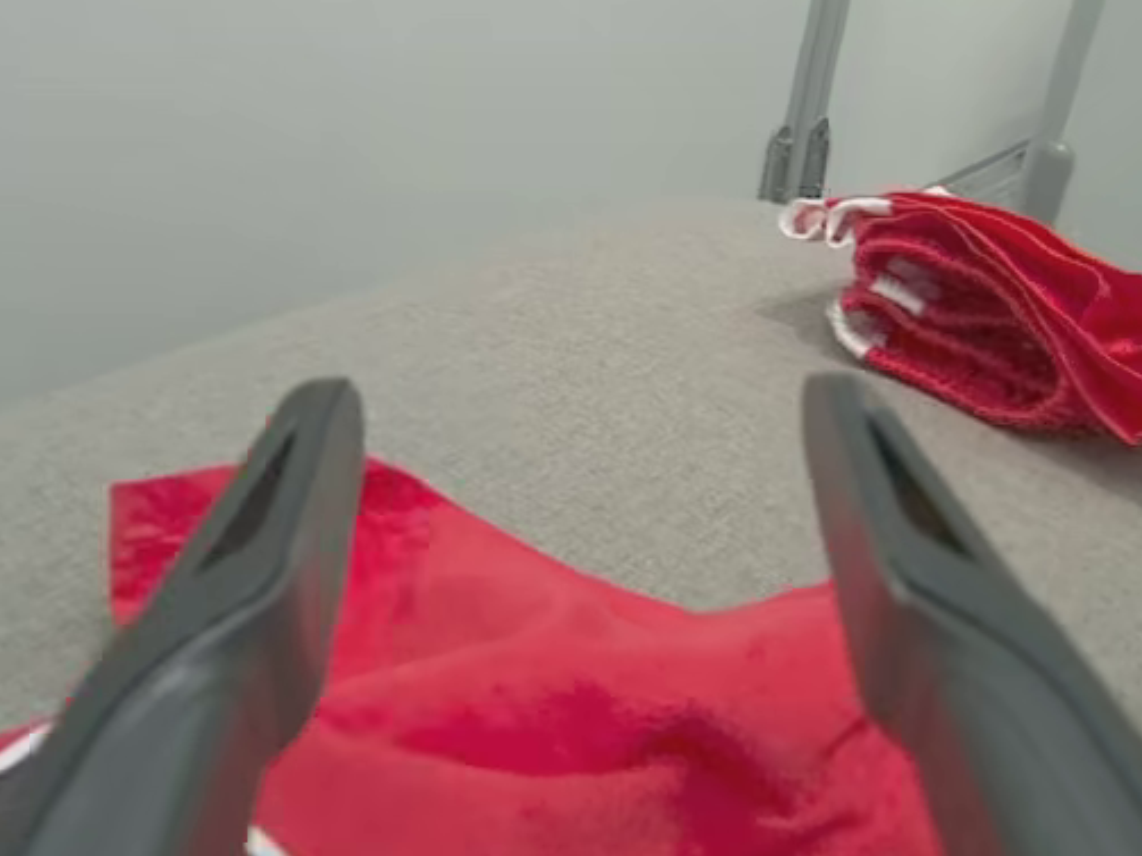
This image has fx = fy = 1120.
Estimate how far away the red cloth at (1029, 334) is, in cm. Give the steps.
Real size ≈ 6.6 cm
Edges: (990, 421), (1069, 245)
Size in pixels = √((1069 - 990)² + (421 - 245)²) = 193 px
Distance from the camera = focal length × real size / size in pixels = 1120 × 6.6 / 193 = 38.3 cm
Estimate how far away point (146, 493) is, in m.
0.24
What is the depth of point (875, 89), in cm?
132.1
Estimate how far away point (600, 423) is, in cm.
36.0
